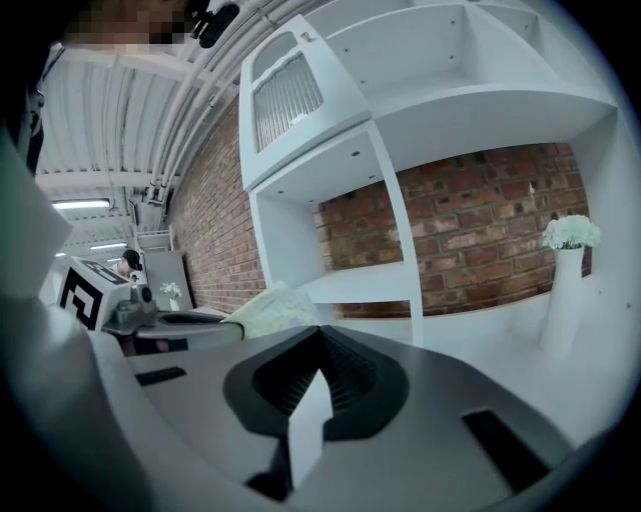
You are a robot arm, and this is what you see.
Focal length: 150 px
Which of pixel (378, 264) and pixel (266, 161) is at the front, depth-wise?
pixel (266, 161)
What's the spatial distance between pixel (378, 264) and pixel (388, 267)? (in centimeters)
13.8 centimeters
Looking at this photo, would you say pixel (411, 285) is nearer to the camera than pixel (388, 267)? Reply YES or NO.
YES
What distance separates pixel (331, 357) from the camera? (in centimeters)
8.4 centimeters
